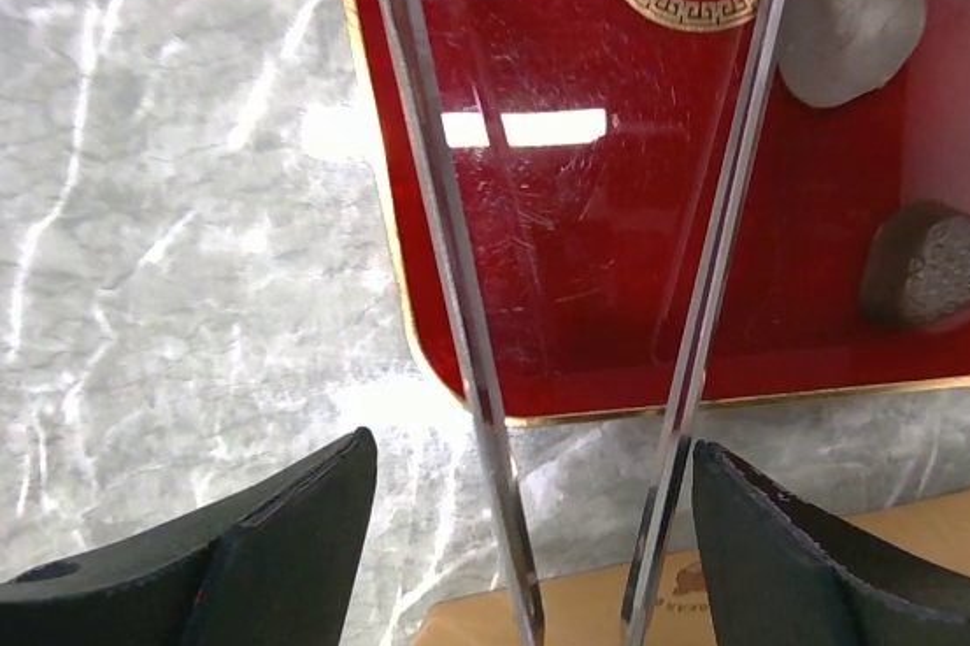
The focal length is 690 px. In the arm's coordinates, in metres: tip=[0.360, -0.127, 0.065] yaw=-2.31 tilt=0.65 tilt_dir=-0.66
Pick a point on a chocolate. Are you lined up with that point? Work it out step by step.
Chocolate: at (937, 265)
Spot straight below the gripper: (544, 411)
Gap right in the picture ≈ 0.095 m
Gap up in the picture ≈ 0.039 m
Picture right, in the arm's axes = (cos(yaw), sin(yaw)) = (cos(-2.31), sin(-2.31)) = (-0.674, -0.739)
Picture up, in the arm's axes = (-sin(yaw), cos(yaw)) = (0.739, -0.674)
Move = gap right × picture right + gap up × picture up = 0.095 × (-0.674, -0.739) + 0.039 × (0.739, -0.674) = (-0.035, -0.096) m
New position = tip + move = (0.360, -0.127) + (-0.035, -0.096) = (0.325, -0.223) m
Distance to move = √((-0.035)² + (-0.096)²) = 0.102 m
Lined up (within 0.02 m)? 0.102 ≥ 0.02, so no
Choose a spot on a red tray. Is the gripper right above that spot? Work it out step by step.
Red tray: at (599, 67)
Spot straight below the gripper: (544, 411)
Gap right in the picture ≈ 0.013 m
Gap up in the picture ≈ 0.086 m
Picture right, in the arm's axes = (cos(yaw), sin(yaw)) = (cos(-2.31), sin(-2.31)) = (-0.674, -0.739)
Picture up, in the arm's axes = (-sin(yaw), cos(yaw)) = (0.739, -0.674)
Move = gap right × picture right + gap up × picture up = 0.013 × (-0.674, -0.739) + 0.086 × (0.739, -0.674) = (0.055, -0.068) m
New position = tip + move = (0.360, -0.127) + (0.055, -0.068) = (0.415, -0.195) m
Distance to move = √(0.055² + (-0.068)²) = 0.087 m
Lined up (within 0.02 m)? 0.087 ≥ 0.02, so no
